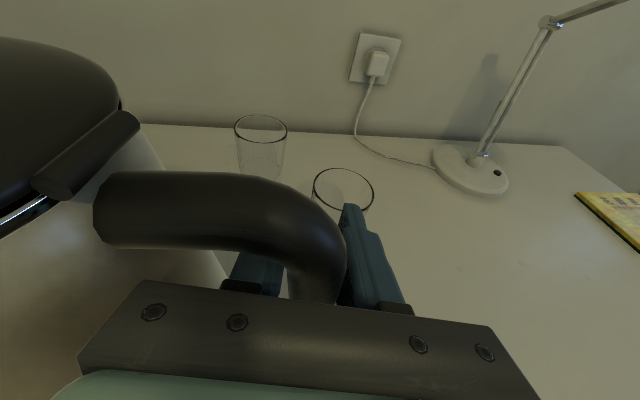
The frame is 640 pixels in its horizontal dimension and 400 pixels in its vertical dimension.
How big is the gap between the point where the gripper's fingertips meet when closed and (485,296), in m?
0.33

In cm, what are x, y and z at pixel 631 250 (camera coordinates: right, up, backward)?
(59.5, -9.6, -47.5)

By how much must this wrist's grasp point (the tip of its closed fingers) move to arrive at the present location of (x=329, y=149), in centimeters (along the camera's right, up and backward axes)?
(2.4, 11.9, -37.9)

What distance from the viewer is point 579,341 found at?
12.92 inches

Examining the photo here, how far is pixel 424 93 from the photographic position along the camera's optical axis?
1.832 feet

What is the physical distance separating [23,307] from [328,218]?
0.08m

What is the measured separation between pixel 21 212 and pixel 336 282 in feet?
0.27

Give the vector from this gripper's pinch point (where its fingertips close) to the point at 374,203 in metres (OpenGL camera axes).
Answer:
(0.101, 0.004, -0.288)

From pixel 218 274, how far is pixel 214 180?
10.8 cm

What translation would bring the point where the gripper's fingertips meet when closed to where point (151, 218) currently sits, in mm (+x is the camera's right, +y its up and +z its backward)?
(-40, 6, 88)

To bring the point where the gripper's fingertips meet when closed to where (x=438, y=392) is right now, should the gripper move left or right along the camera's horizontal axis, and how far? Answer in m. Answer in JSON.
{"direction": "right", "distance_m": 0.028}

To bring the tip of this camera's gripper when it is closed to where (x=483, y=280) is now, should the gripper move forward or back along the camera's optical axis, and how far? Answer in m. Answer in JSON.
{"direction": "forward", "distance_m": 0.215}

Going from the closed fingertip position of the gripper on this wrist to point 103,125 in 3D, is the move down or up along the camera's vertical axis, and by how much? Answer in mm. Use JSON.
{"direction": "up", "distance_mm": 29}

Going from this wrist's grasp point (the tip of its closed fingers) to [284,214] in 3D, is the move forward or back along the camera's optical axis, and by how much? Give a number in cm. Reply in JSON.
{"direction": "back", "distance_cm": 8.4}

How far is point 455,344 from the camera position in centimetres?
6.3

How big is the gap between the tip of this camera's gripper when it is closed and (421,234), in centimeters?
31.2

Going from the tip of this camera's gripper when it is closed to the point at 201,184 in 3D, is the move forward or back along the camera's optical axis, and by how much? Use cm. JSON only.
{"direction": "back", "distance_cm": 8.5}

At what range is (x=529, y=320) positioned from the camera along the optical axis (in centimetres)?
33.6

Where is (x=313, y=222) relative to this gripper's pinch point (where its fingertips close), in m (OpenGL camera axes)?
(0.002, 0.004, 0.079)

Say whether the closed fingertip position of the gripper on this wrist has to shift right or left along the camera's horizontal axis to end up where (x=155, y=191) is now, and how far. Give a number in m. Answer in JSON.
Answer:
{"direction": "left", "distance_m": 0.040}
